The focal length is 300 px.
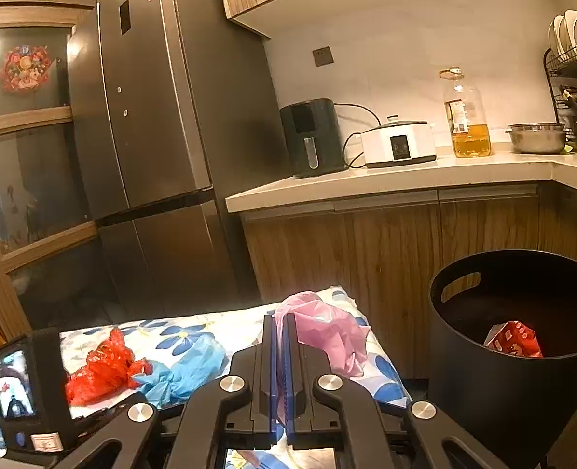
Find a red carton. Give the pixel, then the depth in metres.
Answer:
[514, 340], 0.302 metres

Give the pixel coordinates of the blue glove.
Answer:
(188, 371)

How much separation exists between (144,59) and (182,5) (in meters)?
0.247

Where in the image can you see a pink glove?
(323, 333)

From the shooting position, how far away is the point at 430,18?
3.131ft

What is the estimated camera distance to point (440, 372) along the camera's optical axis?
0.238 m

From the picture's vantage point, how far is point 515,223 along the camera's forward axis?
24.54 inches

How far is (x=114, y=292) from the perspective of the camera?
1.284 m

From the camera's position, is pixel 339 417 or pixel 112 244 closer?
pixel 339 417

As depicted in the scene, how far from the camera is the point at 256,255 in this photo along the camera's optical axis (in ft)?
3.249

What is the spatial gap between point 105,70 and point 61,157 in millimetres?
521

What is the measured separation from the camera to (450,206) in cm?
69.5

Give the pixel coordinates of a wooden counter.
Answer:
(377, 178)

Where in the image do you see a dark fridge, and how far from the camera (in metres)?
[164,130], 0.826 metres

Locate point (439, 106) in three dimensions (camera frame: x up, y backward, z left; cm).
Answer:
(55.2, -107.5, -64.4)

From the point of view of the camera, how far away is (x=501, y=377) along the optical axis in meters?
0.163

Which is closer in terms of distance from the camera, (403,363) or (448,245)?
(448,245)

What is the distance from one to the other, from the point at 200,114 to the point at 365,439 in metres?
0.963

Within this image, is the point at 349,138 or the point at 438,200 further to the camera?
the point at 349,138

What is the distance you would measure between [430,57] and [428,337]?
112.8cm

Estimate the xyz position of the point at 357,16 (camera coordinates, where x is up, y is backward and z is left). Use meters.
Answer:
(1.013, -1.085, -0.325)

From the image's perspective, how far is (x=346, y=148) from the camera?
4.017 ft

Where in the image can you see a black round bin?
[521,400]
